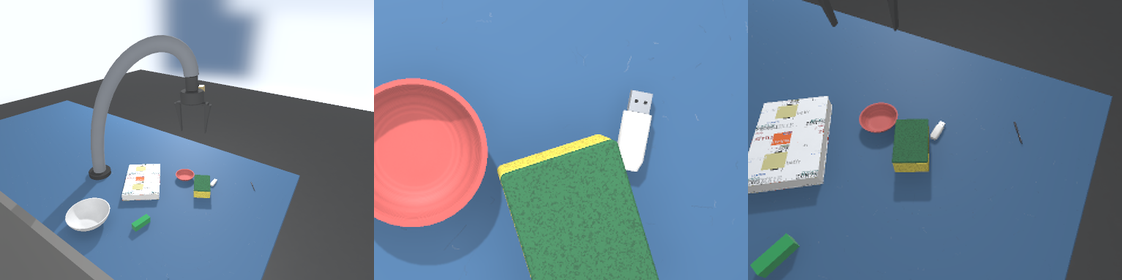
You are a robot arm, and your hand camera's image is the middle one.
[request] How far is the bowl at (411,153) from where the picture was taken, in mm?
[reply] 356
[request] Looking at this photo, what's the depth of the plug at (635,130), in mm?
[reply] 368
[request] How far away does the sponge at (583,240) sit from the point where this was shot, in mm?
[reply] 340
[request] Is distance camera to the spot at (730,205) smaller than 870mm? Yes or no?
[reply] Yes.
[request] Find the distance between the spot at (510,51) and the camera. I need it in mm.
[reply] 362
[request] The spot at (617,269) to the sponge at (583,240), how far, in mm?
[reply] 23
[request] The spot at (617,269) is less than 600mm from camera, true? Yes or no?
[reply] Yes.
